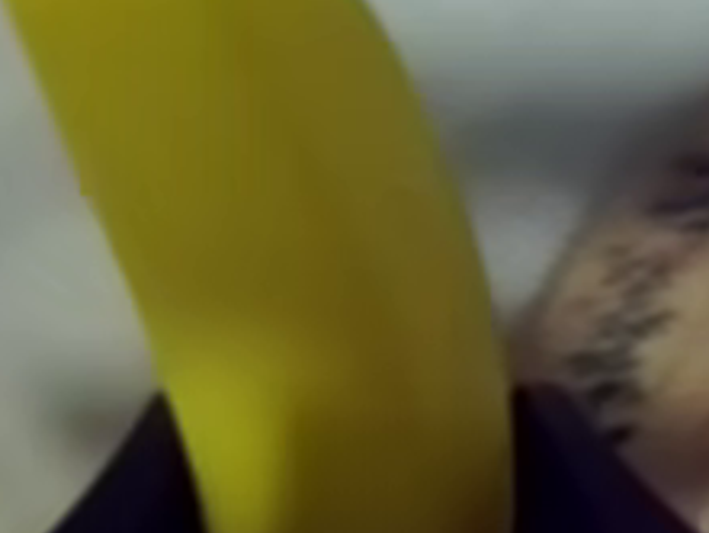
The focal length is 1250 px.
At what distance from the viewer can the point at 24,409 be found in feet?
1.17

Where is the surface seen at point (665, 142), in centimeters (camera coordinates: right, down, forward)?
(7.5, -2.9, 29.1)

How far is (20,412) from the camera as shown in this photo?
356 millimetres

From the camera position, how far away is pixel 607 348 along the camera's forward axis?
0.971ft

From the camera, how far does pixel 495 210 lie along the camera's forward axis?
0.31 meters

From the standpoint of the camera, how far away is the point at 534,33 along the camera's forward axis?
1.002 feet

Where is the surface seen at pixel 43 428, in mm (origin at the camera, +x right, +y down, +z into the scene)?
(-91, 48, 354)

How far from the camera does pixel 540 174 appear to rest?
0.31 m

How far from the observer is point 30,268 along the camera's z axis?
13.85 inches

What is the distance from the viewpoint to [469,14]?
0.31 m

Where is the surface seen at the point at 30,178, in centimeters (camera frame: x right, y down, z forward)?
(-9.3, -2.5, 35.0)

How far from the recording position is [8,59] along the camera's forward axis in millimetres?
348
